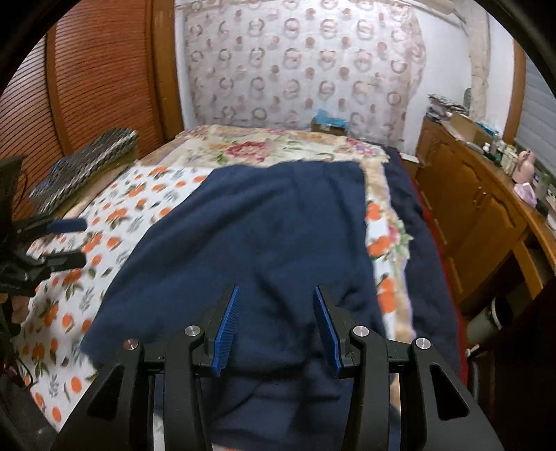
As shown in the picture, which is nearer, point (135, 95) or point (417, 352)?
point (417, 352)

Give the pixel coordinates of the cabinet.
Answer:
[480, 215]

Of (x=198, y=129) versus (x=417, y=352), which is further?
(x=198, y=129)

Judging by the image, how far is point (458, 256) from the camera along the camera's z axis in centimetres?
95.1

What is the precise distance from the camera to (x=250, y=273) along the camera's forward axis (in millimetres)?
178

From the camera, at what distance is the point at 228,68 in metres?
1.527

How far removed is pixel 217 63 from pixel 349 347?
2291mm

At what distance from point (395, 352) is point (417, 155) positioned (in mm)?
2192

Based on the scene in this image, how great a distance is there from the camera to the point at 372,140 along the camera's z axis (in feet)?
5.525

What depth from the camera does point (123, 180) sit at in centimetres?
38.0

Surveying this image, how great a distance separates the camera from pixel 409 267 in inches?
20.72

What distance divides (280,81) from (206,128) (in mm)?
875

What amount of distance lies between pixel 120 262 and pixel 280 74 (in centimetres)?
197.0

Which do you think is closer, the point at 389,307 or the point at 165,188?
the point at 389,307

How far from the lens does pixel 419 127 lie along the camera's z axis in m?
1.471

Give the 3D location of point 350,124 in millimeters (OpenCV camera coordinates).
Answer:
(670, -1023, 1663)

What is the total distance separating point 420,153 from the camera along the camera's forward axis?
1.558 metres

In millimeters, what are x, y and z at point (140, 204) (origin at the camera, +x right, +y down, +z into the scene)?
(-230, -59, 317)
